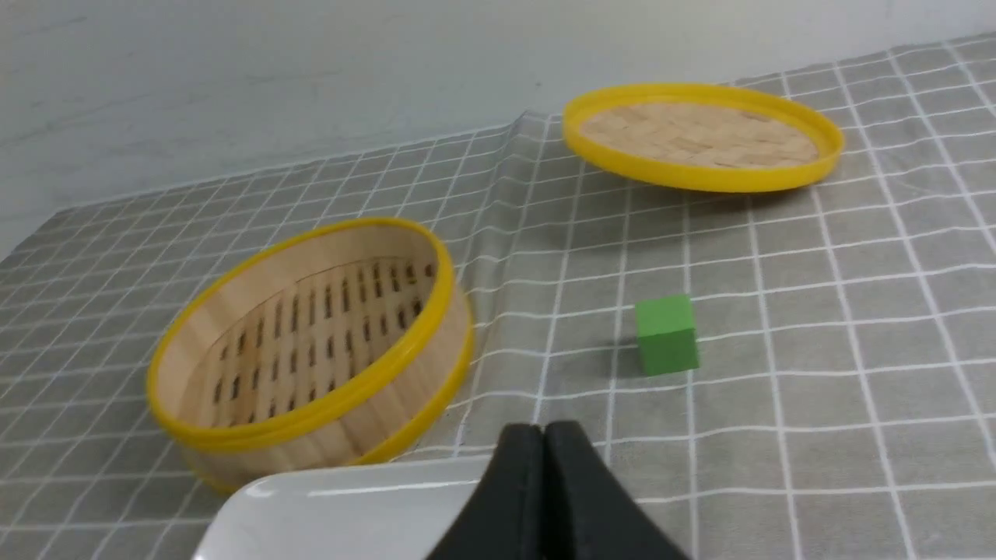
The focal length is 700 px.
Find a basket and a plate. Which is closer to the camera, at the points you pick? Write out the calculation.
Basket: pixel (309, 366), depth ≈ 50.6 cm
Plate: pixel (696, 137), depth ≈ 64.1 cm
Depths: 50.6 < 64.1
Closer to the camera: basket
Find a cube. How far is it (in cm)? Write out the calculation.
Position in the image: (665, 317)
Opposite edges: (661, 299), (672, 372)
Size in the image = √((672 − 661)² + (372 − 299)²) = 74 px
True size ≈ 4.8 cm
Depth = focal length × true size ÷ size in the image = 700 × 4.8 ÷ 74 = 45.4 cm
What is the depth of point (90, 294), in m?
0.799
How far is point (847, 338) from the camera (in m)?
0.438
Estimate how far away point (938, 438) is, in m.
0.367
